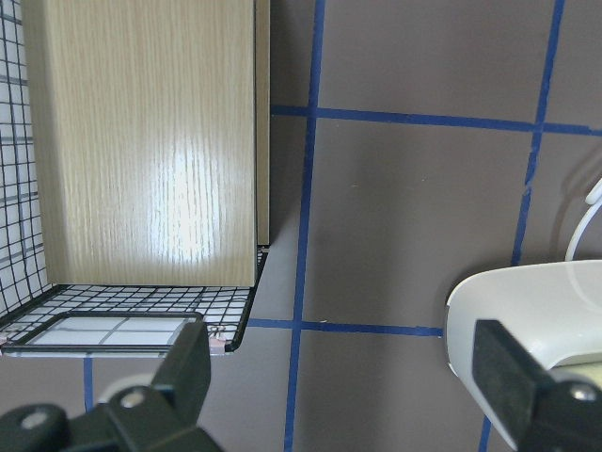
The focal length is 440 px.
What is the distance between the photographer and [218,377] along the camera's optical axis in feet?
1.619

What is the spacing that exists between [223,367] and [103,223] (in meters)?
0.210

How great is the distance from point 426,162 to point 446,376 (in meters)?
0.246

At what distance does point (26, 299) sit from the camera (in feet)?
1.350

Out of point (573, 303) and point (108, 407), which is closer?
point (108, 407)

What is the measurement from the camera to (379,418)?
50.8 centimetres

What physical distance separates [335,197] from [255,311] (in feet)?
0.505

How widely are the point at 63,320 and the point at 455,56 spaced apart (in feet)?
1.483

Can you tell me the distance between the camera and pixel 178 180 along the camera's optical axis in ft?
1.298

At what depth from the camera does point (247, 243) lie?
43.3 cm

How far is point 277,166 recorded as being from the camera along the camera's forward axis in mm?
464

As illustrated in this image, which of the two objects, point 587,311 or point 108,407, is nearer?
point 108,407

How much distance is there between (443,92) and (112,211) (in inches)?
13.87

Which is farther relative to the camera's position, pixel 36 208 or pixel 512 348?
pixel 36 208

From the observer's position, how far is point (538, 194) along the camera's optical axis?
479 millimetres

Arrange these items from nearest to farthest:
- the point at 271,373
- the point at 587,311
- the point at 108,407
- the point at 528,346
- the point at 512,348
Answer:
the point at 108,407, the point at 512,348, the point at 528,346, the point at 587,311, the point at 271,373

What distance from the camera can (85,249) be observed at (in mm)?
397

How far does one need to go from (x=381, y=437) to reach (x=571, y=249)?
30.5cm

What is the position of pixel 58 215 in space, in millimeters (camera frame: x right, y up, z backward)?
(-221, 9, -390)

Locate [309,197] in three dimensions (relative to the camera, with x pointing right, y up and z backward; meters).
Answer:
(0.005, 0.030, -0.472)

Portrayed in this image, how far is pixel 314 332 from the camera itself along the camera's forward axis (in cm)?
49.1

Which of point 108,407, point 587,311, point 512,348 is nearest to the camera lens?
point 108,407

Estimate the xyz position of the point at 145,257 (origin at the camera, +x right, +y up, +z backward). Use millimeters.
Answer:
(-149, -30, -405)
